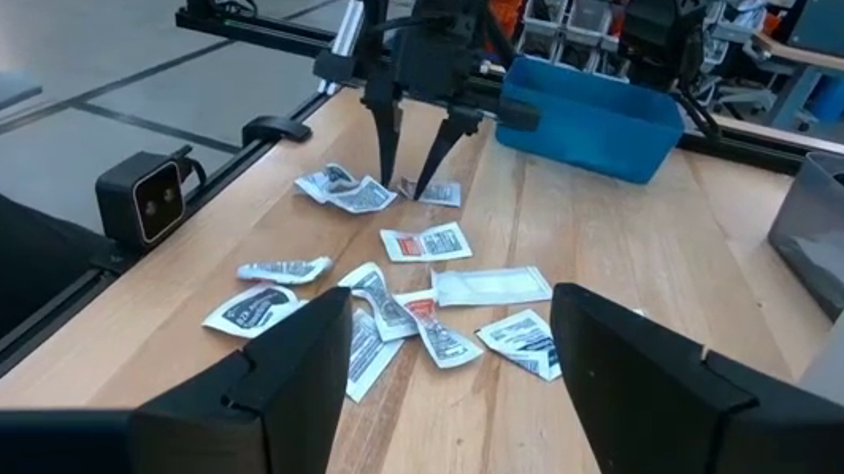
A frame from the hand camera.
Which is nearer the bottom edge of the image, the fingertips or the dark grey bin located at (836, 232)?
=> the fingertips
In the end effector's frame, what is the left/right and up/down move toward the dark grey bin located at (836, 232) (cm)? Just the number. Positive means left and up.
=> -31.9, -9.5
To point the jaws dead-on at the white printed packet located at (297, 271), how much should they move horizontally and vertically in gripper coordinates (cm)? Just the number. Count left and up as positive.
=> +7.8, -9.5
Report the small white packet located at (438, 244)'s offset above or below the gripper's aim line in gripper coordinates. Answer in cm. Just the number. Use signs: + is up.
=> -10.1
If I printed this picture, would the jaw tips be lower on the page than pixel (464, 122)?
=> yes
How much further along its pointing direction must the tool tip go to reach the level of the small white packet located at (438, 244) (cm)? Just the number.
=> 25.6
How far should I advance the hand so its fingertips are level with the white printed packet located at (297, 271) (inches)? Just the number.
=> 7.8
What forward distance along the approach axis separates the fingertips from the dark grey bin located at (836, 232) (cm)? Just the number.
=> 26.5
